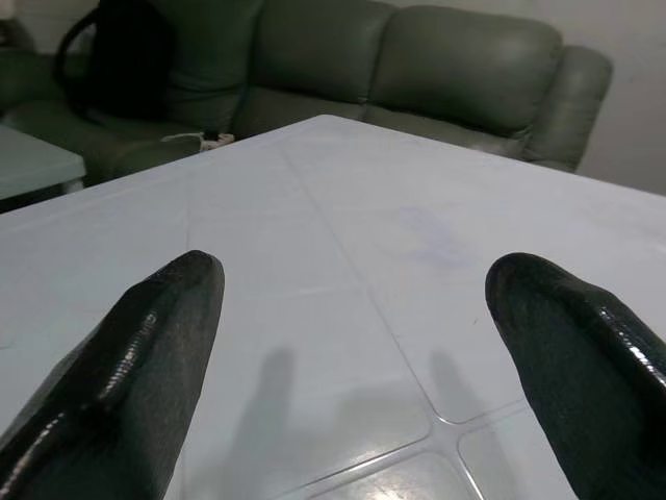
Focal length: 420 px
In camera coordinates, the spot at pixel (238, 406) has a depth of 18.3 centimetres.
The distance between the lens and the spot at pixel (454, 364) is 22.8 centimetres.
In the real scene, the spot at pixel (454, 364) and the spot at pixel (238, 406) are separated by 11.6 centimetres, point to point.
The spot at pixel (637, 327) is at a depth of 6.5 centimetres.
